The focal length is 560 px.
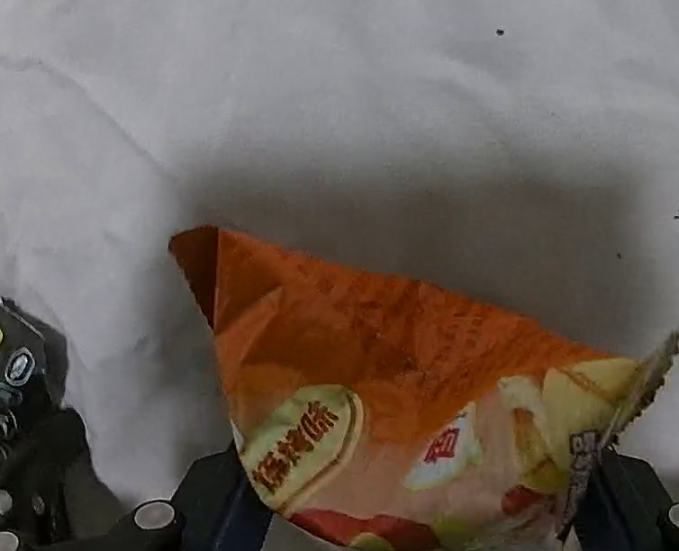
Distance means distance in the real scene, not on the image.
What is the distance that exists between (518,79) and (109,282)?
102 millimetres

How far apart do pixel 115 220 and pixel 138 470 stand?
73 mm

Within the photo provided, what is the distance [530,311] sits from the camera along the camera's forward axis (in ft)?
0.34

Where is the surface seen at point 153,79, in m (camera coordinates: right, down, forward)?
(-0.041, -0.042, 0.111)

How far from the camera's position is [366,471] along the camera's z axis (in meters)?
0.07

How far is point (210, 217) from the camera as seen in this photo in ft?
0.38

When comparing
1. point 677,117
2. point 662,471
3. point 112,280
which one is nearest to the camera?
point 677,117

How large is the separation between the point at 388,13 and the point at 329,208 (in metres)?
0.04

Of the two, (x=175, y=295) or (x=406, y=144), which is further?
(x=175, y=295)

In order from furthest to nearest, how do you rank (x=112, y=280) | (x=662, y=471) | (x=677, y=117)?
(x=112, y=280), (x=662, y=471), (x=677, y=117)

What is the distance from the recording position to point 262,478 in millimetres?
80

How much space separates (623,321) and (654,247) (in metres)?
0.02

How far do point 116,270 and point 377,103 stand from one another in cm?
7.3

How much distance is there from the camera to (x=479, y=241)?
0.10 m

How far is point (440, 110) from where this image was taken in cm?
9.6

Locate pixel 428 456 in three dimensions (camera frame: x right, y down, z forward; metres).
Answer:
(0.011, 0.024, 0.071)

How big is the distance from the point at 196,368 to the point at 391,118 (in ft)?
0.24

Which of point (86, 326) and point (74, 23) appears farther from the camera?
point (86, 326)

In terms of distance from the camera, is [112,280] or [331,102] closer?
[331,102]

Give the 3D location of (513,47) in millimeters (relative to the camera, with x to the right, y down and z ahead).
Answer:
(30, -41, 89)

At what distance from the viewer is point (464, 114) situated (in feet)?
0.31

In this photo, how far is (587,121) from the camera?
89mm

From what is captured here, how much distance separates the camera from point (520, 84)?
91mm
